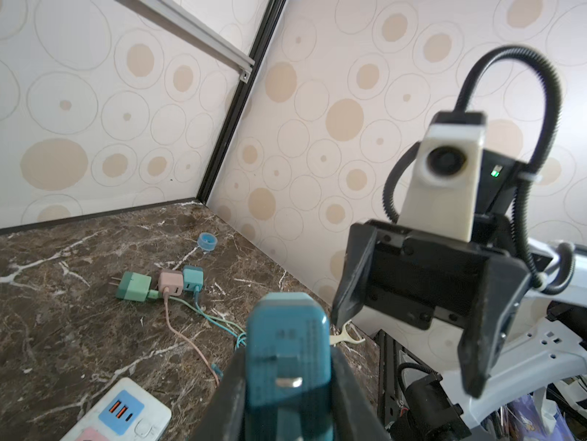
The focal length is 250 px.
By my estimate, the spot at pixel [59, 388] is 11.3 inches from the camera.
Along the camera's viewing axis, the spot at pixel [291, 236] is 31.8 inches out.
The camera is separated from the spot at pixel [101, 157] by 20.5 inches.
The depth of the spot at pixel [240, 425] is 2.7 inches.
The range offset of the spot at pixel [212, 227] beyond the spot at pixel [177, 267] is 7.6 inches.
